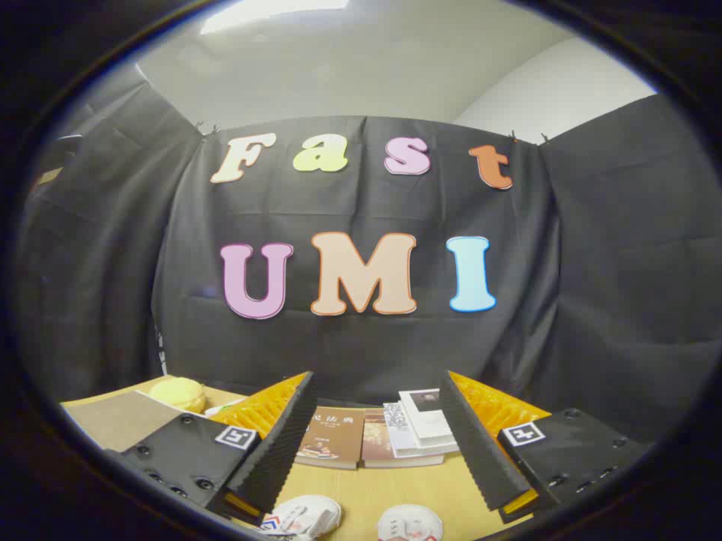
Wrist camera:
**Question:** I need to know: is the spot at <491, 321> over 200 centimetres from the camera? Return a boolean.
**Answer:** False

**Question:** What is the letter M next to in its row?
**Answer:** The M is between the letters U and I.

**Question:** What's the camera depth reading for the brown book at <332, 443> (cm)? Spell it out.
**Answer:** Forty-one centimetres

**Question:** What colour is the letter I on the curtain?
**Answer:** Light blue

**Question:** Which has the lower depth value, the spot at <360, 275> or the spot at <245, 140>?
**Answer:** The spot at <360, 275>

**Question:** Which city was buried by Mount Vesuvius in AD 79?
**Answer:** Pompeii

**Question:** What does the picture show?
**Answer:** A fisheye view past two gripper fingers shows a wooden table with books and shoes, in front of a dark curtain decorated with colourful letters.

